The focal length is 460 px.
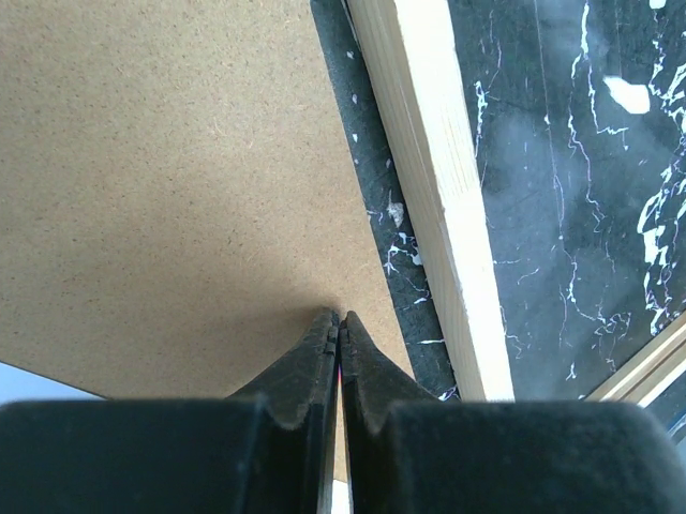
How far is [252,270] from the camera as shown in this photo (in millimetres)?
129

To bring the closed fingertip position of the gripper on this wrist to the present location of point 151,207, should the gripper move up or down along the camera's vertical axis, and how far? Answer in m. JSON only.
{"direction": "up", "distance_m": 0.031}

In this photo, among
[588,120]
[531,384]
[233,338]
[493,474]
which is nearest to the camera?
[493,474]

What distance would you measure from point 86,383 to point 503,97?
151mm

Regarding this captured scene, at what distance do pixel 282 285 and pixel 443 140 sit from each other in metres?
0.060

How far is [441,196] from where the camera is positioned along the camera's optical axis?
13.1 centimetres

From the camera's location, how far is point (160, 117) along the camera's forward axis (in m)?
0.102

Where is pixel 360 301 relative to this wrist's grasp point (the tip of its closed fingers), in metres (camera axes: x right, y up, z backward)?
(0.008, 0.004, -0.005)

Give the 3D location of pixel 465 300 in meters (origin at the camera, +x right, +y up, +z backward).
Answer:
(0.041, -0.015, -0.156)

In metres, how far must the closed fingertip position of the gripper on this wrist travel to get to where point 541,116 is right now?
0.103

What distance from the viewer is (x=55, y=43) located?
0.286 feet

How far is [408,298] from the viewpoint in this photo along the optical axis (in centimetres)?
17.0

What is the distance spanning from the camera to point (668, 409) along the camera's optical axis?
0.401 metres

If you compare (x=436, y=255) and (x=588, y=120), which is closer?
(x=436, y=255)

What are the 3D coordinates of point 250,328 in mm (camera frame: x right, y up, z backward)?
(-27, -21, -136)

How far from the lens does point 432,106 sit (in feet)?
0.380

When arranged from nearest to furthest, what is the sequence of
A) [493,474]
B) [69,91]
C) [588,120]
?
[493,474], [69,91], [588,120]

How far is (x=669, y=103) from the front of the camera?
0.669 feet

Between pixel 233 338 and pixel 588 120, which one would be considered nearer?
pixel 233 338

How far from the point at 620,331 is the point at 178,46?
0.937 ft

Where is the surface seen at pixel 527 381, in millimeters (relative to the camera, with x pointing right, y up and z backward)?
(99, -67, -245)

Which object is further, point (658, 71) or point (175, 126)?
point (658, 71)

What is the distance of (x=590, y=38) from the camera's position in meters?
0.162

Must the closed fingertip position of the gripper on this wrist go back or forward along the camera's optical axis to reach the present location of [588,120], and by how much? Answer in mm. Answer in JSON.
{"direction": "forward", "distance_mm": 31}

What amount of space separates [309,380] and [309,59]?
0.077 metres

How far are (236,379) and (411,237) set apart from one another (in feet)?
0.240

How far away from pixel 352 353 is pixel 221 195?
0.051 metres
